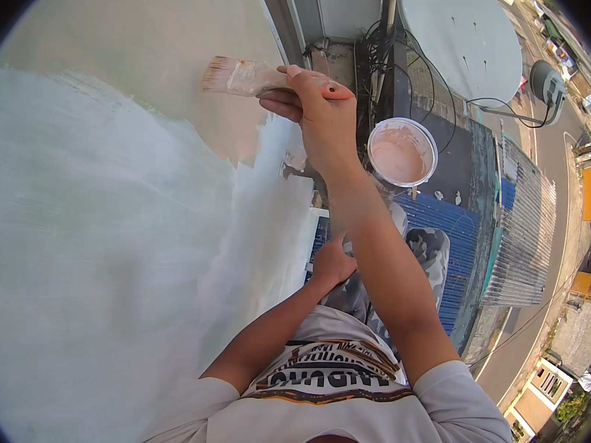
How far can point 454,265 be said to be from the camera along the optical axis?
215.0 cm

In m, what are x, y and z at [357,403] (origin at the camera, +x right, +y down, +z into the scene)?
(0.072, 0.203, 0.189)

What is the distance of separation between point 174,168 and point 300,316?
34.2 cm

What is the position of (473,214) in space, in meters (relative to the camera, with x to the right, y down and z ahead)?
(2.208, -0.128, 2.204)

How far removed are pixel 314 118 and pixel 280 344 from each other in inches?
14.96

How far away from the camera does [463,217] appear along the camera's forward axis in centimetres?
221.8

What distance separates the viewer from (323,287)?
447 mm

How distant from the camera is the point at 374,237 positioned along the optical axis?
0.246 meters

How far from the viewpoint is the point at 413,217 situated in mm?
2237

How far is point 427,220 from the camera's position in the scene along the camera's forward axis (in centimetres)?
226.1

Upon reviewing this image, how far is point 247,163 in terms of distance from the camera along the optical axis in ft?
1.594

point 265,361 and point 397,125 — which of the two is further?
point 397,125

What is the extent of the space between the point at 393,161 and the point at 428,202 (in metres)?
2.015

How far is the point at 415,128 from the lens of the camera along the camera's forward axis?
51.6 centimetres

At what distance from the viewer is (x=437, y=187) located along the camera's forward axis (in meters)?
2.327

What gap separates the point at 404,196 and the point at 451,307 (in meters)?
1.504

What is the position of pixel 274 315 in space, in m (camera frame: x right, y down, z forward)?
(-0.039, 0.172, 0.396)

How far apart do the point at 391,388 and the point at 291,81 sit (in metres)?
0.374

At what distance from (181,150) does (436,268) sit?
0.599 m
